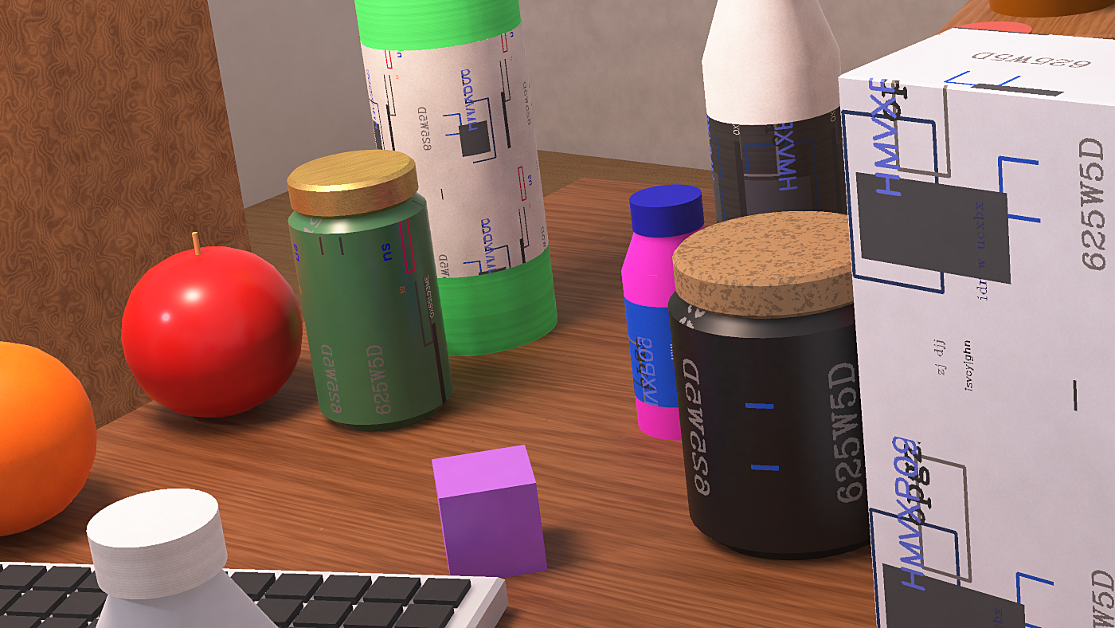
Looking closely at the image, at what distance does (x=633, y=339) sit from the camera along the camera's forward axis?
34.03 inches

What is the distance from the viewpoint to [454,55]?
0.938m

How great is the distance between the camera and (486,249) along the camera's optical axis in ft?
3.184

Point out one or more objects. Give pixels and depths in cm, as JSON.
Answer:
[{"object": "block", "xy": [490, 513], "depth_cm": 76.0}]

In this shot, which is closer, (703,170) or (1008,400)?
(1008,400)

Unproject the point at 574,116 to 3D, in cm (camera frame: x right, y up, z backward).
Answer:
(3.6, 41.4, -434.2)

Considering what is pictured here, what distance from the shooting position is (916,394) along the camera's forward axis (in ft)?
2.085

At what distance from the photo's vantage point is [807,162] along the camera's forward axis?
89.0 centimetres

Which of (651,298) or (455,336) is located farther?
(455,336)

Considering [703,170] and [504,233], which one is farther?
[703,170]

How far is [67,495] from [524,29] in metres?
3.572

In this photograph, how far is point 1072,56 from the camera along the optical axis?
605mm

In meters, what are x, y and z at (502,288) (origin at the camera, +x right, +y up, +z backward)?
(-0.026, 0.012, -0.979)

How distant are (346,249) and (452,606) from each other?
21.4 centimetres

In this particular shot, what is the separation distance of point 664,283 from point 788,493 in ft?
0.443

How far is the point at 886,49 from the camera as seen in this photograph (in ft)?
12.423

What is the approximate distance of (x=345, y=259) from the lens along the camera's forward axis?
0.880 metres

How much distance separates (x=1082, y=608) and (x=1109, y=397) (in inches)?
2.82
